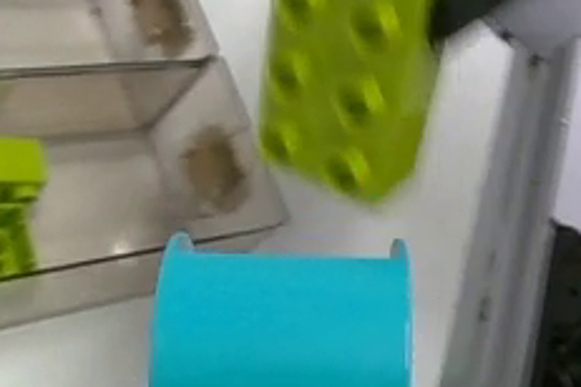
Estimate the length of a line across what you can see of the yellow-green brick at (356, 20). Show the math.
Real size ≈ 3.0 cm
Opposite edges: (275, 2), (428, 36)
Apparent size = sqrt((428 - 275)^2 + (36 - 2)^2) = 157 px
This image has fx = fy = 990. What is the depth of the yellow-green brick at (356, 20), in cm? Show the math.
Depth = focal length * real size / apparent size = 990 * 3.0 / 157 = 18.9 cm
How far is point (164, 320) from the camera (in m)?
0.121
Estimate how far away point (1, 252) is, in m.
0.381
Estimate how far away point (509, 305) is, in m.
0.573
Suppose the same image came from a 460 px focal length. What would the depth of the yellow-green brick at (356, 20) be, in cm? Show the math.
Depth = focal length * real size / apparent size = 460 * 3.0 / 157 = 8.8 cm
